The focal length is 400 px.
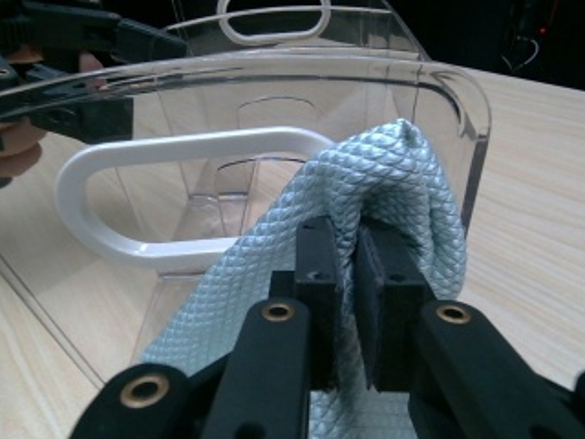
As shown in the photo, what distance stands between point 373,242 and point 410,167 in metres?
0.02

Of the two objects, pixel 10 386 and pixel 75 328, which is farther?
pixel 75 328

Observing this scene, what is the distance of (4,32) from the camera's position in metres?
0.20

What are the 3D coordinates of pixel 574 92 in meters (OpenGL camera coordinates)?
(0.294, 0.132, -0.401)

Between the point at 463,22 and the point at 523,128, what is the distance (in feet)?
4.65

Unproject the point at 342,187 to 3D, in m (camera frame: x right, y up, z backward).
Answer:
(0.012, 0.007, -0.090)

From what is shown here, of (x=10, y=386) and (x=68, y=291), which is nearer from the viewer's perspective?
(x=10, y=386)

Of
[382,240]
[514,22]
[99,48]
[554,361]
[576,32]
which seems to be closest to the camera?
[382,240]

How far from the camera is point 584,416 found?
0.05 m

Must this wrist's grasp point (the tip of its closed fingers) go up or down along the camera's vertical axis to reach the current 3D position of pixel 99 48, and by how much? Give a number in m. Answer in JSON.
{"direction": "up", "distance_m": 0.104}

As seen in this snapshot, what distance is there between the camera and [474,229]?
0.838 feet

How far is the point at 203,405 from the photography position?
0.06 metres

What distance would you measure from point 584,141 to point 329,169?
0.34m

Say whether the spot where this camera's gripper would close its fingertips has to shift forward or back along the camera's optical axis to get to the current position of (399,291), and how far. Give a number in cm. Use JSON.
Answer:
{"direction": "back", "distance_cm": 4.2}

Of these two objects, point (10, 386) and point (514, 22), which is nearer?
point (10, 386)

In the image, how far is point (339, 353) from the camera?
0.08 metres

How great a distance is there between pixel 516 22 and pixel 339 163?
2.02 meters

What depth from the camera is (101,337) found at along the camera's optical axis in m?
0.22

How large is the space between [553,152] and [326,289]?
330 mm

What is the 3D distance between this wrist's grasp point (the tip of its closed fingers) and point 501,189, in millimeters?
226

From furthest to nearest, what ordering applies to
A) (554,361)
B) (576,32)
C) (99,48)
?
(576,32), (99,48), (554,361)

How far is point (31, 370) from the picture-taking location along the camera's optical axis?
20.7cm

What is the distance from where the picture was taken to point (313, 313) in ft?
0.24

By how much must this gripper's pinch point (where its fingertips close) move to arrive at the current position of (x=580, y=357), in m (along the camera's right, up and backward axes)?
(0.122, -0.058, -0.068)

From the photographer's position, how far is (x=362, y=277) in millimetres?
84

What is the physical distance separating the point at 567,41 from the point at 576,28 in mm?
66

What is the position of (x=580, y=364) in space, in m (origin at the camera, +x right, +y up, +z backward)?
(0.132, -0.067, -0.178)
